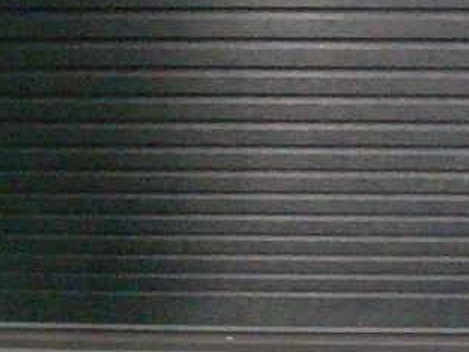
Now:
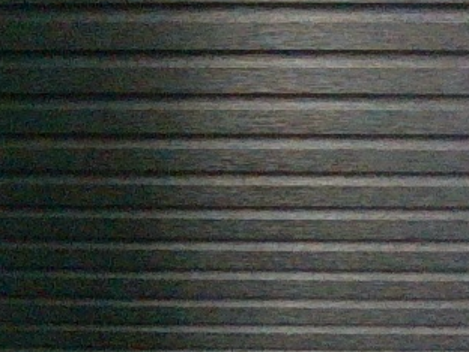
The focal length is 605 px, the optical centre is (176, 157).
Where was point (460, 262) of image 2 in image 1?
[395, 139]
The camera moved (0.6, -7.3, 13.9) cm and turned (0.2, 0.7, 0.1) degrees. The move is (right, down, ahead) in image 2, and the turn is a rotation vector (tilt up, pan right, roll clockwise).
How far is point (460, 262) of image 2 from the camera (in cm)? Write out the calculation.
Match in image 1: (395, 139)
Lens distortion: small
Corrected for the turn = (395, 139) rotated by (-0.2, -0.7, -0.1) degrees = (387, 141)
Parallax in y = 141 − 262 = -121 px
Pixels from centre = 141 − 157 = -16 px
Depth = (focal length × move down − pixels from centre × move ahead) / parallax = (605 × (-7.3) − (-16) × 13.9) / (-121) = (-4416.5 − (-222.4)) / (-121) = -4194.1 / (-121) = 34.7 cm
